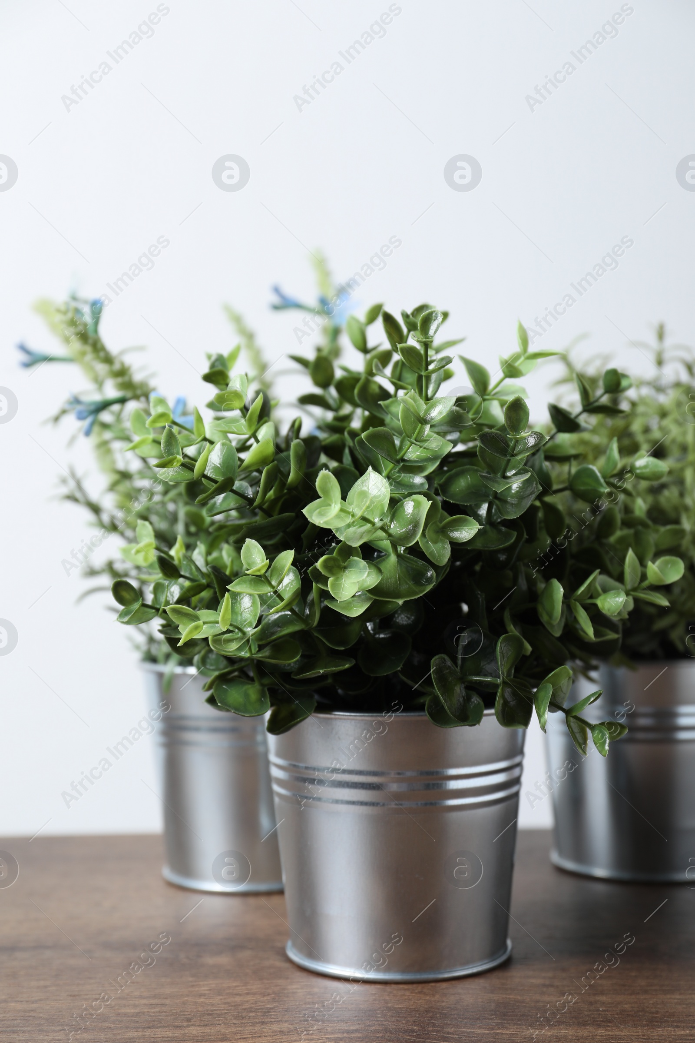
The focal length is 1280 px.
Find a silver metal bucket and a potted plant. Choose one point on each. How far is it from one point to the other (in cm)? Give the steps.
Silver metal bucket: pixel (396, 843), depth ≈ 55.2 cm
Potted plant: pixel (385, 633), depth ≈ 55.7 cm
Offset in the image plane ≈ 9.0 cm
Depth offset = 55.7 - 55.2 = 0.5 cm
Distance = √(offset in the image plane² + depth offset²) = √(9.0² + 0.5²) = 9.0 cm
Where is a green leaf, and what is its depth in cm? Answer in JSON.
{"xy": [455, 692], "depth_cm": 53.5}
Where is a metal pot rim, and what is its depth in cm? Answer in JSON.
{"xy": [378, 713], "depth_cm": 55.1}
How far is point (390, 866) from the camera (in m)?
0.551
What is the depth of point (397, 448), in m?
0.534
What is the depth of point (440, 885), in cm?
55.2
